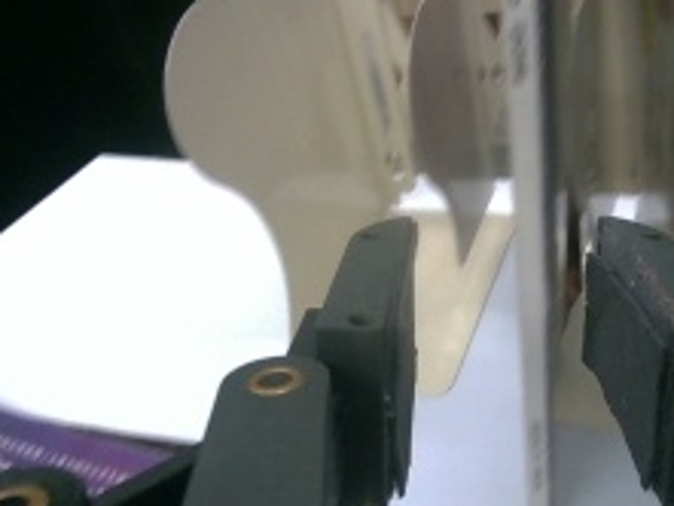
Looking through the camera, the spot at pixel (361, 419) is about 8 centimeters away.
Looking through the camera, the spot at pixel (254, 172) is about 31 centimeters away.
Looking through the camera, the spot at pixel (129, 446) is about 33 centimeters away.
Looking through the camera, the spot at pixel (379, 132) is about 39 centimeters away.
